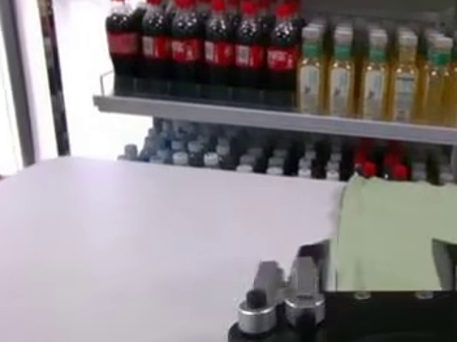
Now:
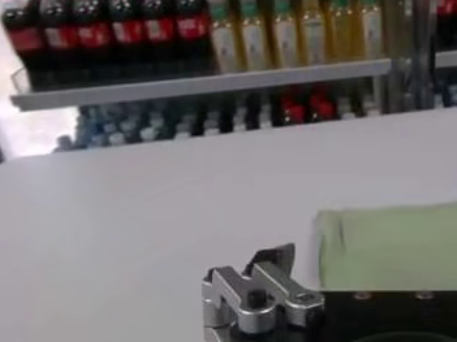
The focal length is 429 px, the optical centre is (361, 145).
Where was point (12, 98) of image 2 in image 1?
[95, 98]
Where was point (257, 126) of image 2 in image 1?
[323, 175]
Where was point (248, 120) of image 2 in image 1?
[314, 166]
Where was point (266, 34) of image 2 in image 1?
[354, 80]
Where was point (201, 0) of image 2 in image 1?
[296, 35]
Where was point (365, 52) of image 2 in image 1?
[455, 119]
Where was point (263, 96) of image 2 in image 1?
[336, 145]
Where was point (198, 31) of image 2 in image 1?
[286, 65]
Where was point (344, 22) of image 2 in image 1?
[438, 83]
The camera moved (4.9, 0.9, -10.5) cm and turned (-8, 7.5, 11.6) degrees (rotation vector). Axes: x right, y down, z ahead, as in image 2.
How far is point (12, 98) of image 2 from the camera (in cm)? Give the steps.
In image 1: (95, 98)
Lens distortion: too large to triangulate
Depth by eye ≈ 98.2 cm
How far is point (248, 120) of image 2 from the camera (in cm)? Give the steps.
In image 1: (314, 166)
Lens distortion: small
Corrected for the turn = (314, 166) rotated by (8, -7.5, -11.6) degrees = (255, 121)
Disparity in x = 255 - 248 = 7 px, too small to triangulate
Depth by eye ≈ 118.1 cm
